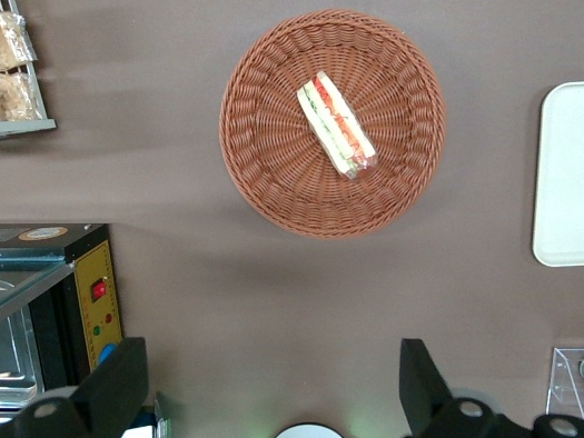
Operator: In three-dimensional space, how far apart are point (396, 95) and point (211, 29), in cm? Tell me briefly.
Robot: It comes to 27 cm.
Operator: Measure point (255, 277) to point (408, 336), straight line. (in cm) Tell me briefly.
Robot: 26 cm
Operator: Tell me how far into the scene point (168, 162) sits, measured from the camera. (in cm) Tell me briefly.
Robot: I'd estimate 64 cm.
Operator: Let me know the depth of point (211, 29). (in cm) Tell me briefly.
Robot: About 59 cm.
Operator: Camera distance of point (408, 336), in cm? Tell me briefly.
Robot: Maybe 69 cm.
